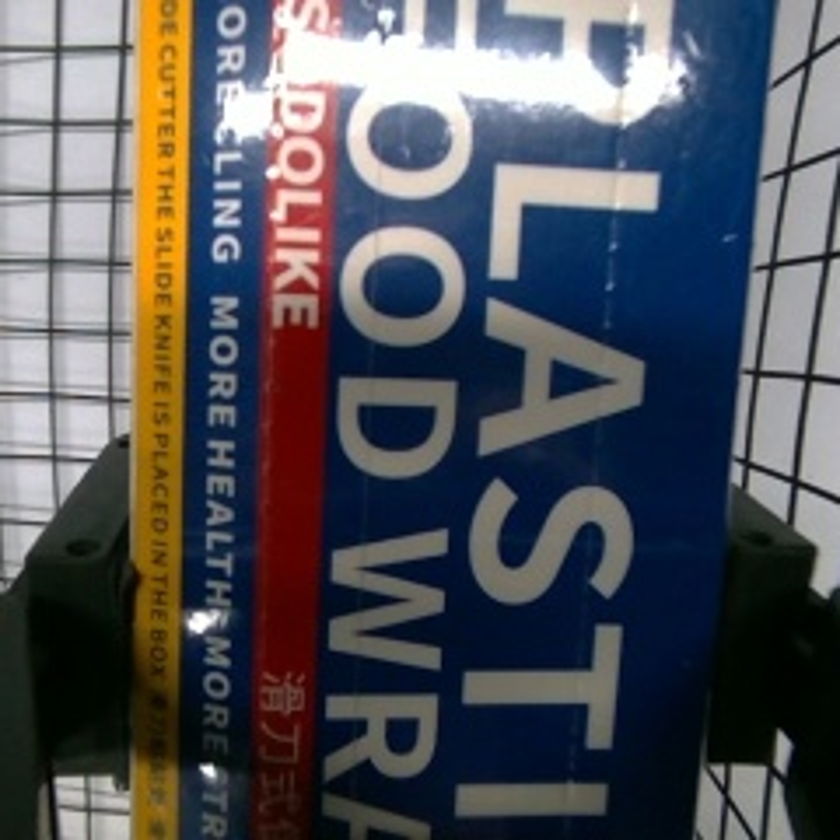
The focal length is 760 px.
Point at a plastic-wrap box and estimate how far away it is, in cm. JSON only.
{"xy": [449, 173], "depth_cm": 5.3}
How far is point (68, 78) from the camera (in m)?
0.143
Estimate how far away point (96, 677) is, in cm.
6.6
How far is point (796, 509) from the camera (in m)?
0.131
